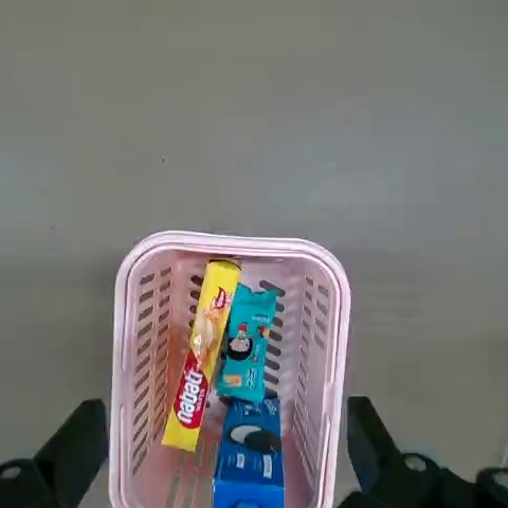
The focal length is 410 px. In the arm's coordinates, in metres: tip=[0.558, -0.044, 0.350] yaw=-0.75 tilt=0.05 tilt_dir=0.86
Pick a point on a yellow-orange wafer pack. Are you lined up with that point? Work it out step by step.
Yellow-orange wafer pack: pixel (222, 274)
Going straight down, the gripper lands at: (247, 284)
Error right in the picture ~ -0.022 m
Error up in the picture ~ 0.021 m
Picture right, in the arm's axes = (cos(yaw), sin(yaw)) = (cos(-0.75), sin(-0.75)) = (0.732, -0.682)
Picture up, in the arm's axes = (-sin(yaw), cos(yaw)) = (0.682, 0.732)
Move = error right * picture right + error up * picture up = -0.022 * (0.732, -0.682) + 0.021 * (0.682, 0.732) = (-0.002, 0.030) m
Target = tip + move = (0.558, -0.044) + (-0.002, 0.030) = (0.556, -0.014) m
Distance to move = sqrt((-0.002)**2 + 0.030**2) = 0.030 m
Lined up (within 0.02 m)? 0.030 >= 0.02, so no
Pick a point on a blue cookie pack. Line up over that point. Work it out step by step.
Blue cookie pack: pixel (248, 481)
Going straight down, the gripper lands at: (247, 284)
Error right in the picture ~ 0.003 m
Error up in the picture ~ -0.144 m
Picture right, in the arm's axes = (cos(yaw), sin(yaw)) = (cos(-0.75), sin(-0.75)) = (0.732, -0.682)
Picture up, in the arm's axes = (-sin(yaw), cos(yaw)) = (0.682, 0.732)
Move = error right * picture right + error up * picture up = 0.003 * (0.732, -0.682) + (-0.144) * (0.682, 0.732) = (-0.096, -0.107) m
Target = tip + move = (0.558, -0.044) + (-0.096, -0.107) = (0.462, -0.151) m
Distance to move = sqrt((-0.096)**2 + (-0.107)**2) = 0.144 m
Already lined up (within 0.02 m)? 0.144 >= 0.02, so no
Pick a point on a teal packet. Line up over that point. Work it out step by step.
Teal packet: pixel (253, 309)
Going straight down, the gripper lands at: (247, 284)
Error right in the picture ~ 0.007 m
Error up in the picture ~ -0.026 m
Picture right, in the arm's axes = (cos(yaw), sin(yaw)) = (cos(-0.75), sin(-0.75)) = (0.732, -0.682)
Picture up, in the arm's axes = (-sin(yaw), cos(yaw)) = (0.682, 0.732)
Move = error right * picture right + error up * picture up = 0.007 * (0.732, -0.682) + (-0.026) * (0.682, 0.732) = (-0.013, -0.024) m
Target = tip + move = (0.558, -0.044) + (-0.013, -0.024) = (0.545, -0.068) m
Distance to move = sqrt((-0.013)**2 + (-0.024)**2) = 0.027 m
Already lined up (within 0.02 m)? 0.027 >= 0.02, so no
